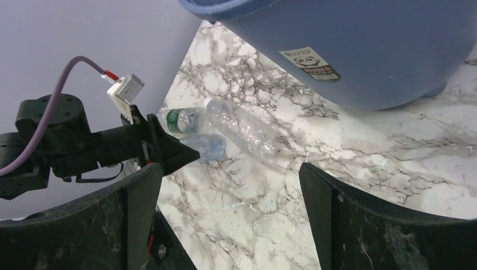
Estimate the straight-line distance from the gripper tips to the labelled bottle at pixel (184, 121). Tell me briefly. 42.8 centimetres from the fingertips.
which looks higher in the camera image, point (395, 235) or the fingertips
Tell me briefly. In the camera image, the fingertips appear higher than point (395, 235).
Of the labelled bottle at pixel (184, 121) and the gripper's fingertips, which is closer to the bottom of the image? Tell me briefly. The gripper's fingertips are nearer the bottom of the image than the labelled bottle at pixel (184, 121).
